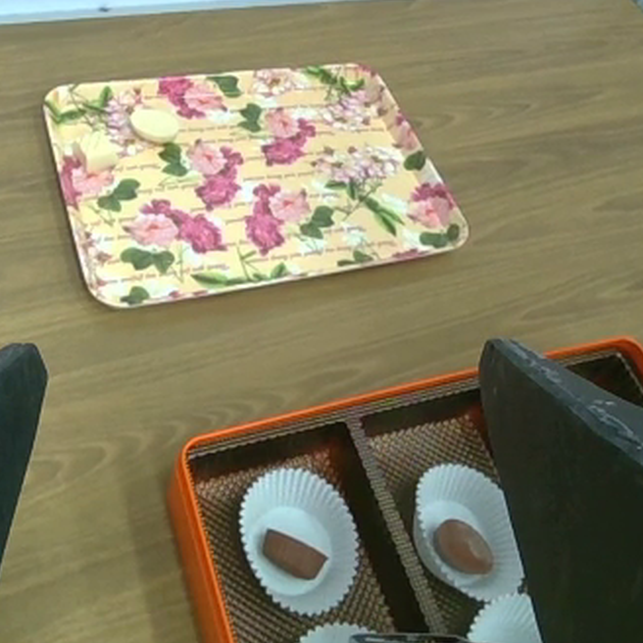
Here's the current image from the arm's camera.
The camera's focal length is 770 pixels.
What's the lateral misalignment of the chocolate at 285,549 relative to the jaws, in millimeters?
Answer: 12 mm to the right
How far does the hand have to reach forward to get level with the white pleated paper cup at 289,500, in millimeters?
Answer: 96 mm
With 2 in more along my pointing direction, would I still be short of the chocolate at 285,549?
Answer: yep
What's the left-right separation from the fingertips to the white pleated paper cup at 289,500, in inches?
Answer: 0.6 in to the right
